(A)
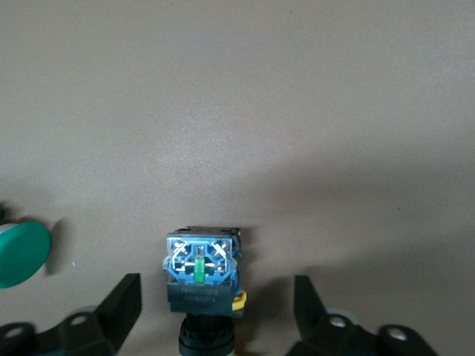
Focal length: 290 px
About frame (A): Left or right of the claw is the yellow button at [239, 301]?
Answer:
right
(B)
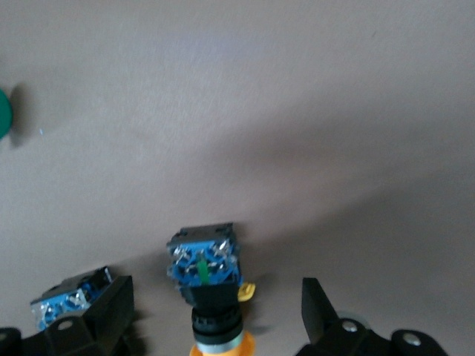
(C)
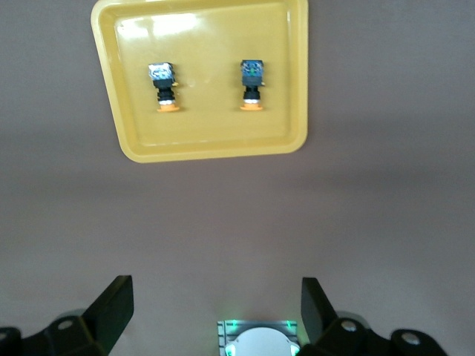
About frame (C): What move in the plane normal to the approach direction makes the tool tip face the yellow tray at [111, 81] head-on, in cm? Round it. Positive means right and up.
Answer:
(-20, 18)
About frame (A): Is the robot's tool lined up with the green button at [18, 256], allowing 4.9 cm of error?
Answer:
Nope
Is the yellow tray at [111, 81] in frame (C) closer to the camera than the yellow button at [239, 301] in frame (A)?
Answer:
Nope
